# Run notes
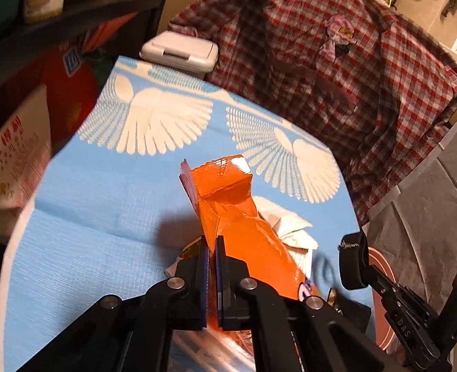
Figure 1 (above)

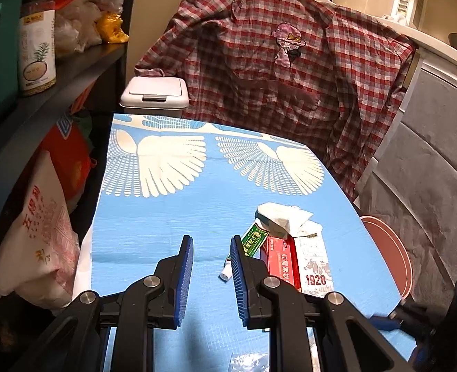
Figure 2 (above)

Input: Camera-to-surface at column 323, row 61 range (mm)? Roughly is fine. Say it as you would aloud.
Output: Five hundred forty-six millimetres
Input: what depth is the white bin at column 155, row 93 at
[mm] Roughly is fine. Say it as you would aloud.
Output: Five hundred eighteen millimetres
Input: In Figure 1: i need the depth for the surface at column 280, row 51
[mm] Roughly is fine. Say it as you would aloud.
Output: Five hundred fifty millimetres
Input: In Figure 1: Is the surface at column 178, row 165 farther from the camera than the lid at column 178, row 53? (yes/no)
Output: No
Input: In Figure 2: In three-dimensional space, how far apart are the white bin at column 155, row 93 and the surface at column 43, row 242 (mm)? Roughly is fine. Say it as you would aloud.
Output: Four hundred fifty-eight millimetres
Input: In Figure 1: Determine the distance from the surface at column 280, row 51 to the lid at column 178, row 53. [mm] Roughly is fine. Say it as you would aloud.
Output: Three hundred twenty-three millimetres
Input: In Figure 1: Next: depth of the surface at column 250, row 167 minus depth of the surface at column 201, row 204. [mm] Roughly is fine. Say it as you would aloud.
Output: One hundred eighty-one millimetres
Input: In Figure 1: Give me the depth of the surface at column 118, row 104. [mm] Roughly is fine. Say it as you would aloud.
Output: Two hundred seventy-two millimetres
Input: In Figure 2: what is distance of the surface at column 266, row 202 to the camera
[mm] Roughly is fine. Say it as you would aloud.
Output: Three hundred twenty-seven millimetres
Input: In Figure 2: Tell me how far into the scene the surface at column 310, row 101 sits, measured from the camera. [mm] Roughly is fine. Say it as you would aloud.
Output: Six hundred thirty-four millimetres
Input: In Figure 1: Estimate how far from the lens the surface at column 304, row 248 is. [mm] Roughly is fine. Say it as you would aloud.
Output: Two hundred five millimetres
